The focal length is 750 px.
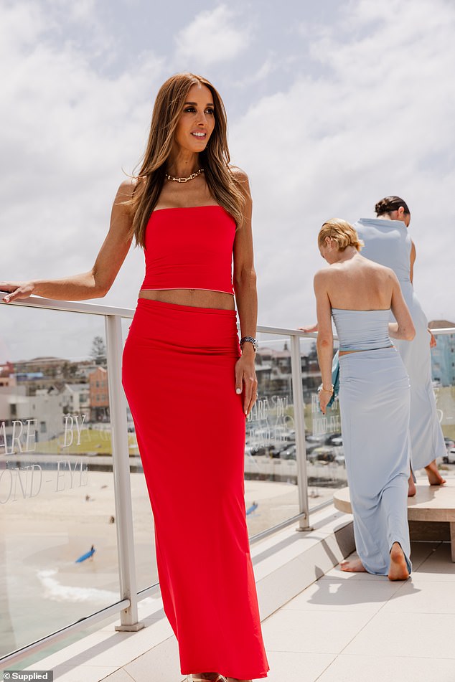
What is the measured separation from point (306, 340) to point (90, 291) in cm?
253

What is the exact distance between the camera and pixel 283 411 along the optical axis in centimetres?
433

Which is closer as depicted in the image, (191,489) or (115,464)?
(191,489)

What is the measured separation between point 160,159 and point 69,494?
3.45ft

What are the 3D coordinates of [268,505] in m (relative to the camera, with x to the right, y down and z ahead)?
(0.22, 0.88, 4.02)

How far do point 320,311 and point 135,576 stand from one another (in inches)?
69.3

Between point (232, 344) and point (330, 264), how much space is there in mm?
1812

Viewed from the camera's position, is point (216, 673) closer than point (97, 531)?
Yes

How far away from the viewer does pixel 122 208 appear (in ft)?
7.64

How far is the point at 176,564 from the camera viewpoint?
2078mm

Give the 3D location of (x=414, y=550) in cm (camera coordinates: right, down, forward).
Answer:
(105, 117, 421)

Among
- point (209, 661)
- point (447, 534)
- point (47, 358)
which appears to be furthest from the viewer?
point (447, 534)

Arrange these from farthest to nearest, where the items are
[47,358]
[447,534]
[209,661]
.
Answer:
[447,534] > [47,358] > [209,661]

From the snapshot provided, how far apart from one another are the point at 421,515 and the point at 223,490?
7.13 ft

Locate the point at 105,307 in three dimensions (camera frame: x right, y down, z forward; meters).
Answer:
(-0.41, -0.11, 2.50)

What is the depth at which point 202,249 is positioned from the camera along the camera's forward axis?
218 cm

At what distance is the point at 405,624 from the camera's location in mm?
2842

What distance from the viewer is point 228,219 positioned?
223 cm

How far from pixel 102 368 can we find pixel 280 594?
1363 mm

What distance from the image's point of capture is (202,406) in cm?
209

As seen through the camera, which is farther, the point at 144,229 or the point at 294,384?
the point at 294,384

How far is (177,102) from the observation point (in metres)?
2.22

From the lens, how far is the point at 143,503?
2.76m
